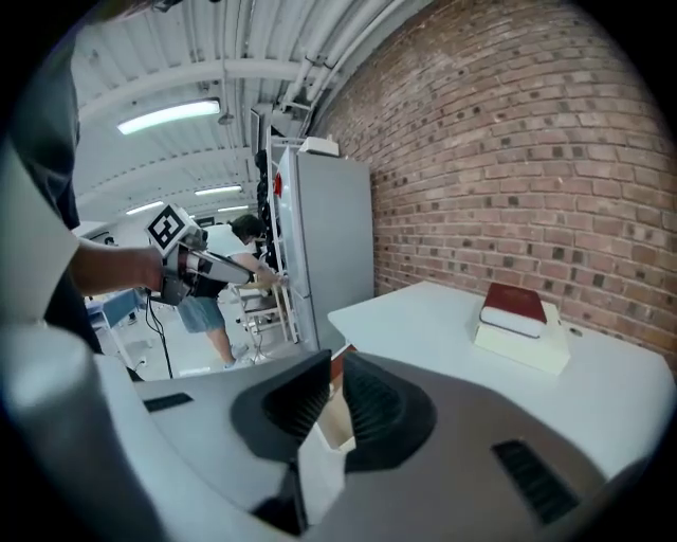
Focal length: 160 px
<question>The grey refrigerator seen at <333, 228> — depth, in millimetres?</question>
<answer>About 931 millimetres.</answer>
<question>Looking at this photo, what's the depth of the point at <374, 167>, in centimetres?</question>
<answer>About 100.2 centimetres.</answer>
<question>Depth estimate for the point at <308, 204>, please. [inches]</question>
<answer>About 32.7 inches.</answer>
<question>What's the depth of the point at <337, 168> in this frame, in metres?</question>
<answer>About 0.867 metres.</answer>
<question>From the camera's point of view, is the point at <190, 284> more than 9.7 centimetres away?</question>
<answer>Yes.</answer>
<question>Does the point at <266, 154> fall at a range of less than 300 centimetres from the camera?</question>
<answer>Yes.</answer>
